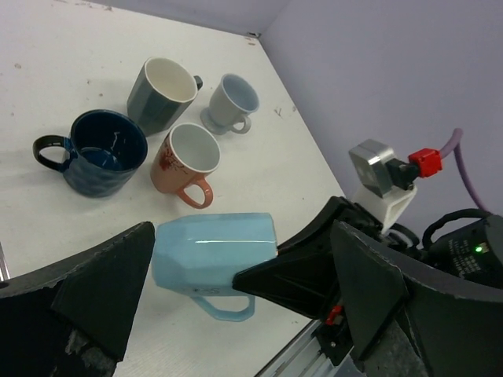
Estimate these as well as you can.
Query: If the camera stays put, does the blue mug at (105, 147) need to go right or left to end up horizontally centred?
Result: right
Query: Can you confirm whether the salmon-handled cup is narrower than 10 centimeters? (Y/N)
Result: Y
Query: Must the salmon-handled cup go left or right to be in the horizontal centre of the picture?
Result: right
